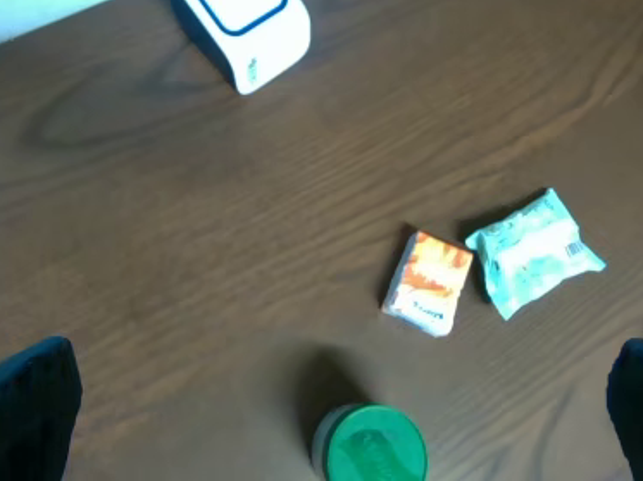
Width of the orange packet located at (431, 283) please.
around 58 millimetres
Camera-to-jar located at (374, 449) range?
around 357 millimetres
Find the depth of the teal packet located at (535, 252).
around 491 millimetres
So how far away from us is the orange packet located at (431, 283) in this picture?
around 458 millimetres
